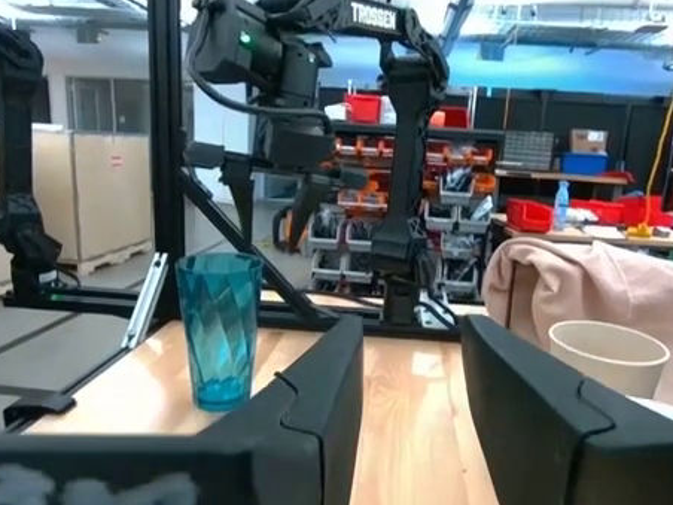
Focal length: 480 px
Question: I'm trying to figure out how much farther back the surface at x=213, y=328 is than the surface at x=664, y=358. Any idea? A rough figure will do.
Answer: The camera's distance to the surface at x=213, y=328 is greater than its distance to the surface at x=664, y=358 by 183 millimeters.

Question: which of the surface at x=76, y=340 and the surface at x=311, y=404 does the camera see from farther away
Answer: Of the surface at x=76, y=340 and the surface at x=311, y=404, the more distant from the viewpoint is the surface at x=76, y=340.

Question: Give me the range from the camera to the surface at x=474, y=51. A rough figure will do.
Answer: The image puts the surface at x=474, y=51 at a depth of 4637 millimeters.

Question: Tell me how far into the scene the surface at x=179, y=49 sits, measured from the camera. A rough figure will do.
Answer: From where the picture was taken, the surface at x=179, y=49 is about 694 millimeters away.

Question: How far into the scene is the surface at x=413, y=264, counting from the camera? A rough figure will do.
Answer: The distance between the lens and the surface at x=413, y=264 is 702 millimeters.

